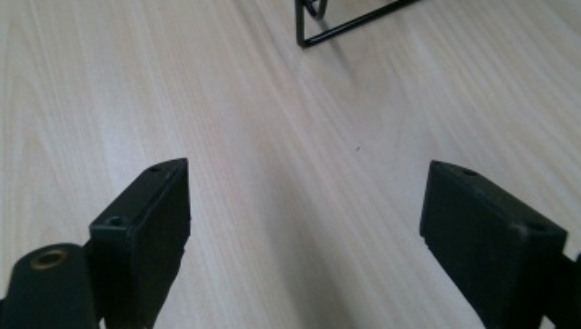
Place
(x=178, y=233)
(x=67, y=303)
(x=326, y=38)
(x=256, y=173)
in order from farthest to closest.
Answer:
(x=326, y=38) > (x=256, y=173) > (x=178, y=233) > (x=67, y=303)

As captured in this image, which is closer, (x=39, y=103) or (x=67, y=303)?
(x=67, y=303)

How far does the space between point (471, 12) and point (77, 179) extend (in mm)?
226

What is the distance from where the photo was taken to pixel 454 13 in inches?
7.67

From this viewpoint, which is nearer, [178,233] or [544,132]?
[178,233]

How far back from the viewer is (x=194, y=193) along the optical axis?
0.168 m

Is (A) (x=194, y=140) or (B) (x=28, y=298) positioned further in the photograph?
(A) (x=194, y=140)

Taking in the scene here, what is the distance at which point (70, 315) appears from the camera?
1.99 inches

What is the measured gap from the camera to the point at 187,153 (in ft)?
0.574

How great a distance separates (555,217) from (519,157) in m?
0.029

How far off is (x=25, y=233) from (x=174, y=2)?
0.149 m

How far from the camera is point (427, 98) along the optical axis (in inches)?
7.07

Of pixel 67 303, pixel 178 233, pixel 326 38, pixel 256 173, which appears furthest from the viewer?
pixel 326 38

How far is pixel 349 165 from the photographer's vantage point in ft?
0.557

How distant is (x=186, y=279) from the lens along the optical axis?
15.6 cm

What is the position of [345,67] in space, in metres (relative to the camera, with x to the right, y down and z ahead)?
(0.029, -0.051, 0.186)

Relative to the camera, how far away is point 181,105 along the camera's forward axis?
0.183 meters

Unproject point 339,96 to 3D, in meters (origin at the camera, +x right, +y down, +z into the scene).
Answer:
(0.025, -0.034, 0.181)

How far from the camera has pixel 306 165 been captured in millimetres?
171

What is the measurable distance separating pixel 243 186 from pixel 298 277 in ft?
0.159

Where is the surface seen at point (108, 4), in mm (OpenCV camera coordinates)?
(-111, -98, 206)

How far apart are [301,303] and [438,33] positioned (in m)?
0.154

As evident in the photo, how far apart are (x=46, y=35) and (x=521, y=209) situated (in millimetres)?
247
